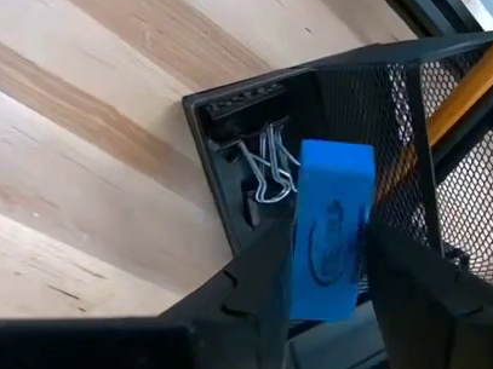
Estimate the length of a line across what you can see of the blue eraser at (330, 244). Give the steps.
True size ~ 5.1 cm
Opposite edges: (323, 320), (340, 142)
Apparent size = sqrt((340 - 323)**2 + (320 - 142)**2) = 179 px
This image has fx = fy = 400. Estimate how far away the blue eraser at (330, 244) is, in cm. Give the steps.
Distance from the camera = focal length * true size / apparent size = 400 * 5.1 / 179 = 11.4 cm
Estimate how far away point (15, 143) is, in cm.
15.7
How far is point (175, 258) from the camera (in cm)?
19.4
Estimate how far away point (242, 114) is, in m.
0.178
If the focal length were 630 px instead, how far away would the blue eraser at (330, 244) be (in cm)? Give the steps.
Distance from the camera = focal length * true size / apparent size = 630 * 5.1 / 179 = 17.9 cm
